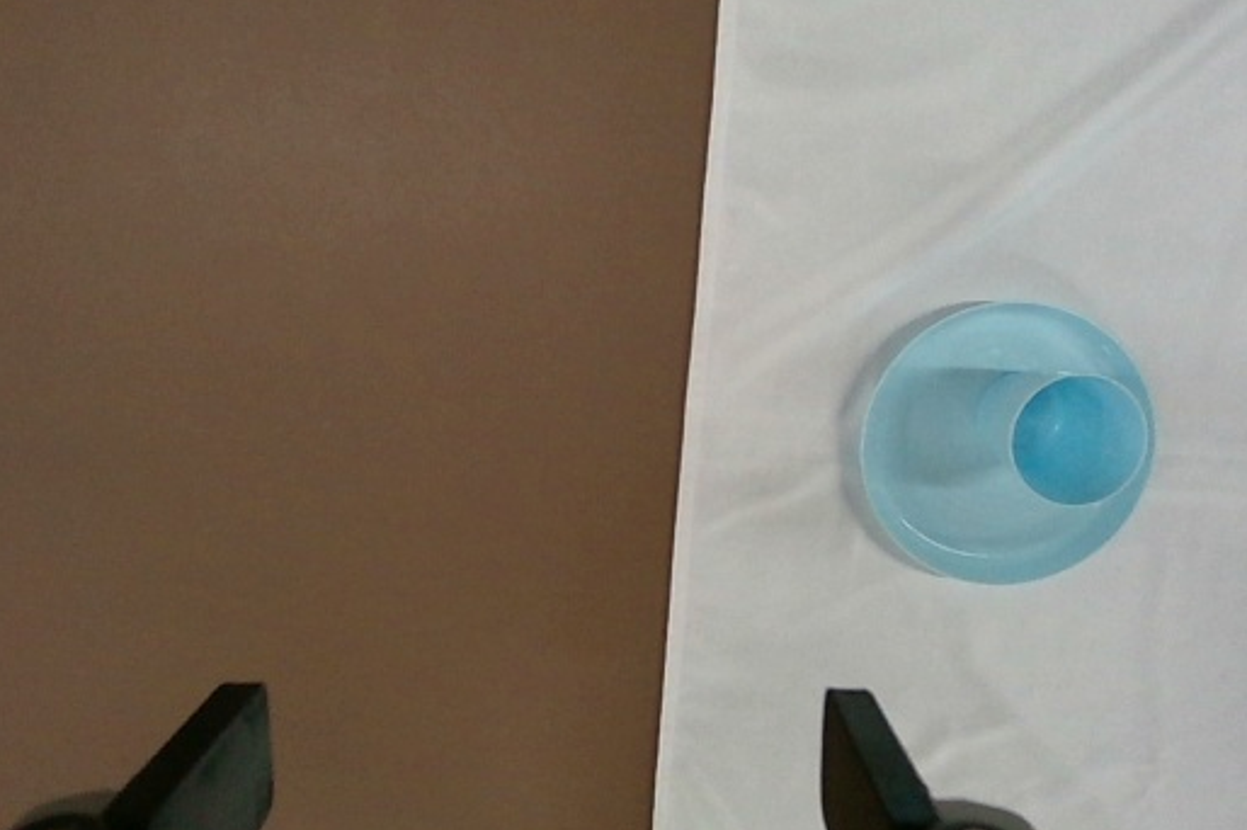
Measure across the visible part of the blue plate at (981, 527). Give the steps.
Real size: about 18.4 cm
Edges: (1004, 304), (1004, 583)
Size in the image = 583 - 304 = 279 px
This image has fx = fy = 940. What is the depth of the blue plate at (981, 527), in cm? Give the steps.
Distance from the camera = focal length * real size / size in the image = 940 * 18.4 / 279 = 62.0 cm
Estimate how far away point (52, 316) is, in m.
0.627
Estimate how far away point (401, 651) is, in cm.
65.5
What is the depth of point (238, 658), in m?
0.662
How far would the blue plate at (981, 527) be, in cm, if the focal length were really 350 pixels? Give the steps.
Distance from the camera = focal length * real size / size in the image = 350 * 18.4 / 279 = 23.1 cm
